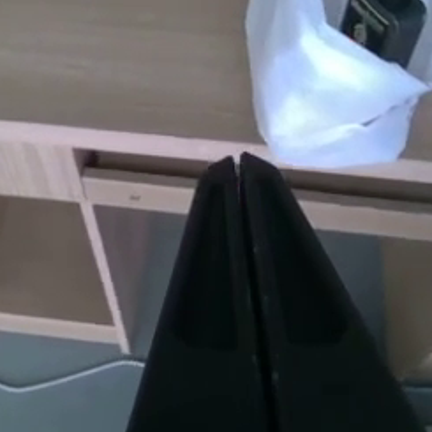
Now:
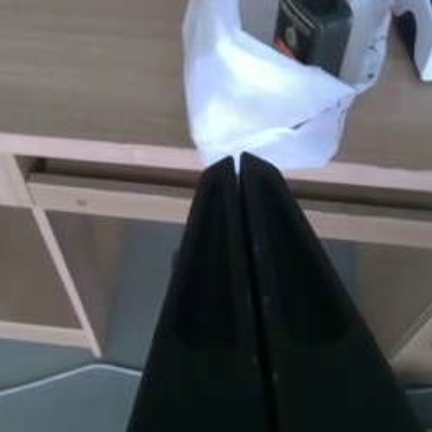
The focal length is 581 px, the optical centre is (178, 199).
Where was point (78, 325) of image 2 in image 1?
[110, 321]
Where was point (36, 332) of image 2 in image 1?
[65, 328]
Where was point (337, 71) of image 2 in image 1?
[406, 68]
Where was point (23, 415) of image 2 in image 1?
[52, 411]
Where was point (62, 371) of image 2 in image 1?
[90, 367]
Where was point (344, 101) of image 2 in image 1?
[413, 98]
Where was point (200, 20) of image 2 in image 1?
[278, 14]
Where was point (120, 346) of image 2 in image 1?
[145, 343]
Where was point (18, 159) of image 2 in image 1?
[76, 153]
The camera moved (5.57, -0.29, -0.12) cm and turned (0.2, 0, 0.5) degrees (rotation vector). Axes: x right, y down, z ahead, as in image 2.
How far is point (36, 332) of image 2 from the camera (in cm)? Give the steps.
Same point in image 1: (65, 328)
Lens distortion: small
Corrected for the turn = (65, 328) rotated by (-0.2, 0, -0.5) degrees = (66, 331)
Parallax in x = 66 - 36 = 30 px
Pixels from centre = 66 - 178 = -112 px
Depth = (focal length * move right - pixels from centre * move ahead) / parallax = (581 * 5.57 - (-112) * (-0.12)) / 30 = (3236.17 - 13.44) / 30 = 3222.73 / 30 = 107.4 cm
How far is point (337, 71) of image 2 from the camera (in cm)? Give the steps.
Same point in image 1: (406, 68)
Lens distortion: small
Corrected for the turn = (406, 68) rotated by (-0.2, 0, -0.5) degrees = (405, 68)
Parallax in x = 405 - 337 = 68 px
Pixels from centre = 405 - 178 = 227 px
Depth = (focal length * move right - pixels from centre * move ahead) / parallax = (581 * 5.57 - 227 * (-0.12)) / 68 = (3236.17 - (-27.24)) / 68 = 3263.41 / 68 = 48.0 cm
